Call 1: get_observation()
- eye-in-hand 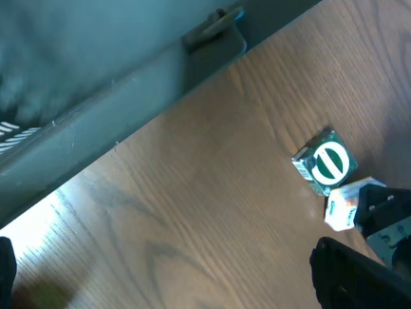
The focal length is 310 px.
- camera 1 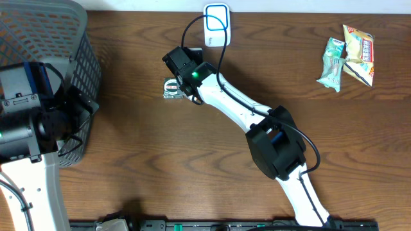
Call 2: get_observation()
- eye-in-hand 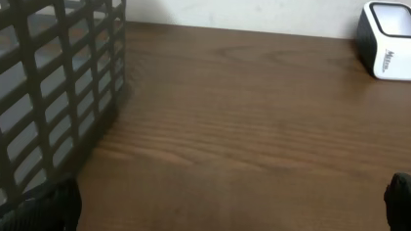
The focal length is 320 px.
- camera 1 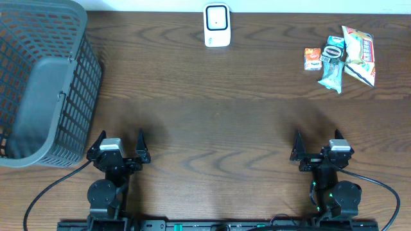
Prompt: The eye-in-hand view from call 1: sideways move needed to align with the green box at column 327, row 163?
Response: 21.6cm to the right

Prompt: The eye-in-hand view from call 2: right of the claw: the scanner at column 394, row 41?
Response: yes

